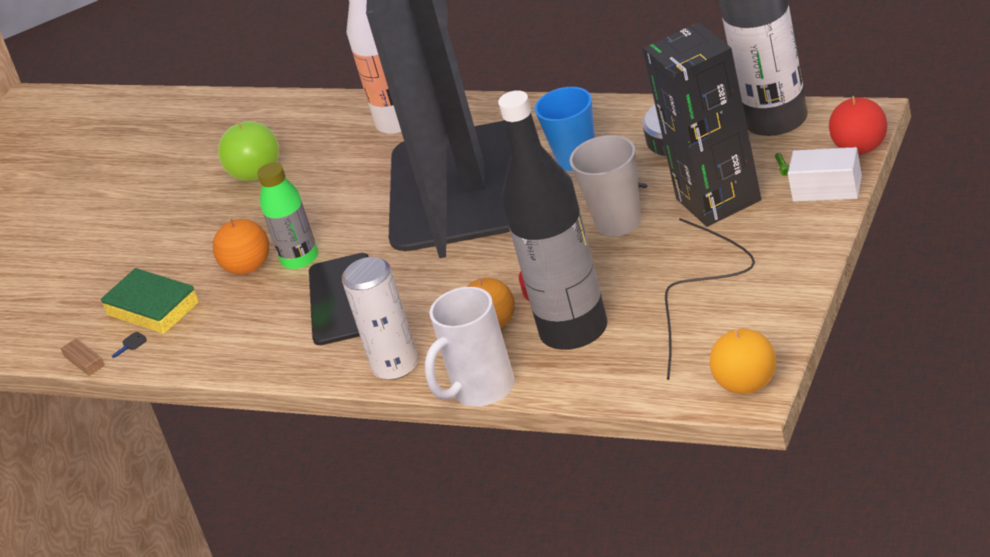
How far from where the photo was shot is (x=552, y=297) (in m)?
2.646

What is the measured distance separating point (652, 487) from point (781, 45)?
1.174 metres

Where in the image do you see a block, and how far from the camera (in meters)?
[82,357], 2.850 meters

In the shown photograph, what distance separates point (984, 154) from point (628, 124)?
150.4cm

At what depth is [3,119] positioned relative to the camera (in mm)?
3334

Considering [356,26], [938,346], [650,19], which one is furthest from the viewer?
[650,19]

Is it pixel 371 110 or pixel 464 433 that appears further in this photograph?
pixel 464 433

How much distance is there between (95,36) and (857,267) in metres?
1.939

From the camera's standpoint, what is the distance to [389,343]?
268.1 cm

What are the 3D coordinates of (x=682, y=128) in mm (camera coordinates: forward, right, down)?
(2730, 204, -163)

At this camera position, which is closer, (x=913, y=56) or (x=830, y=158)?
(x=830, y=158)

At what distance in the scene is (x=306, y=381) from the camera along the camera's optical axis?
274.6 cm

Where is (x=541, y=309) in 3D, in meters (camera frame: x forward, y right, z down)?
(2.666, 0.049, 0.033)

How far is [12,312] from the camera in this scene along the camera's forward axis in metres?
2.977

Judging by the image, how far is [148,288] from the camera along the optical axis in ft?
9.543

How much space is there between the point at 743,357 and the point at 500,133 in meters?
0.609

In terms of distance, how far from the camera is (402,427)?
4.108 m

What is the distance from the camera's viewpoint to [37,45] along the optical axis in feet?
17.664
